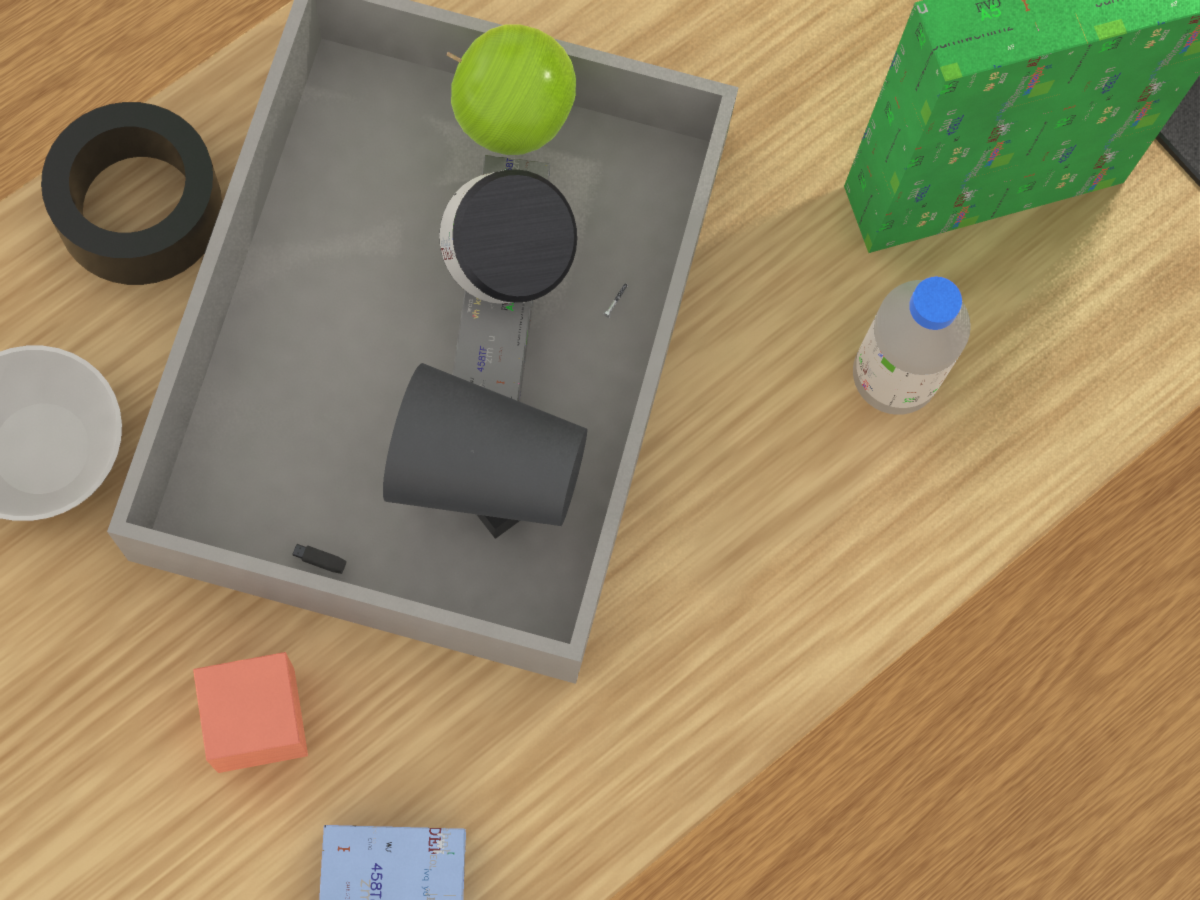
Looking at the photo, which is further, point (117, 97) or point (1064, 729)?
point (117, 97)

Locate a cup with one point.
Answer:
(480, 452)

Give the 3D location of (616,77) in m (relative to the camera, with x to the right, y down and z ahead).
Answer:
(0.011, -0.249, 1.387)

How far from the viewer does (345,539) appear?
134.7cm

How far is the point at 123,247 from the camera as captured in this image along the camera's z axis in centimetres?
135.0

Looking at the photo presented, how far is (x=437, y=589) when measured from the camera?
4.398ft

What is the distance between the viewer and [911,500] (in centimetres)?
137.5

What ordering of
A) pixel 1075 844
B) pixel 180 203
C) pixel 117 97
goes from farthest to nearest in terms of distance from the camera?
pixel 117 97, pixel 1075 844, pixel 180 203

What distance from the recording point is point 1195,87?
57.54 inches

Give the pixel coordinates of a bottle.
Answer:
(911,345)

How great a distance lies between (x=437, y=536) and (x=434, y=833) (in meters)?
0.196

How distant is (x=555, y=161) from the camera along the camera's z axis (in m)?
1.431

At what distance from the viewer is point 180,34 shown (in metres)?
2.167

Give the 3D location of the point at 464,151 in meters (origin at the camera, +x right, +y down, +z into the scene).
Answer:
(-0.093, -0.206, 1.430)

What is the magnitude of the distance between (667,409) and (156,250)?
1.152ft

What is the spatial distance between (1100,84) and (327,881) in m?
0.673

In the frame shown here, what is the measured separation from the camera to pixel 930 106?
3.982ft

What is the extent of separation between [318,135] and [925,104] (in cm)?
43.8

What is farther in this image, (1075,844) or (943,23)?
(1075,844)
